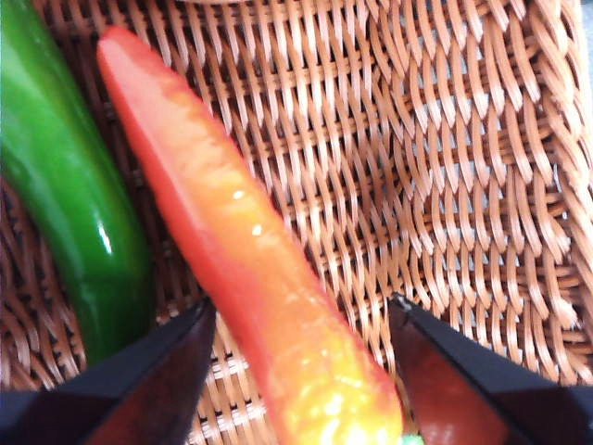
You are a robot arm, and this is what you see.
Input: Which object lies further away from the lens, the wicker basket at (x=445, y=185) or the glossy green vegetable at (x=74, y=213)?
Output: the wicker basket
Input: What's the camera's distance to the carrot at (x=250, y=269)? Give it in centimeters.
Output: 11.6 centimeters
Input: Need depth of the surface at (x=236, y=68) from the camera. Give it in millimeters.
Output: 139 millimeters
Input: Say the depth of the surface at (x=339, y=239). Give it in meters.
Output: 0.156 meters
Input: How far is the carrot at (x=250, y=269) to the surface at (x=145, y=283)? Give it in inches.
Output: 1.1 inches
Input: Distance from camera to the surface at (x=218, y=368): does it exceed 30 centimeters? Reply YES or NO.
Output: NO
